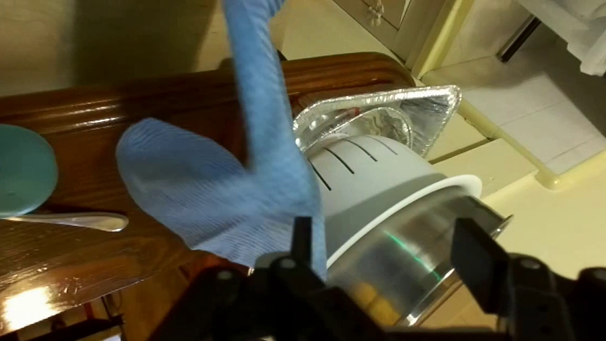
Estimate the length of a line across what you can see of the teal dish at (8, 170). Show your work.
Physical span ≈ 6.6 cm
Edges: (9, 124), (9, 216)
Span in pixels = 216 - 124 = 92 px
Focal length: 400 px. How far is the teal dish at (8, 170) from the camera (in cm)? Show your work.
Depth = focal length · physical span / span in pixels = 400 · 6.6 / 92 = 28.7 cm
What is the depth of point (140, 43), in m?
0.449
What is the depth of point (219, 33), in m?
0.492
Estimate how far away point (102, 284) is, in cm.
44.5
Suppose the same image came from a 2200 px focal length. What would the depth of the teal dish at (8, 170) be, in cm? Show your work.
Depth = focal length · physical span / span in pixels = 2200 · 6.6 / 92 = 157.8 cm
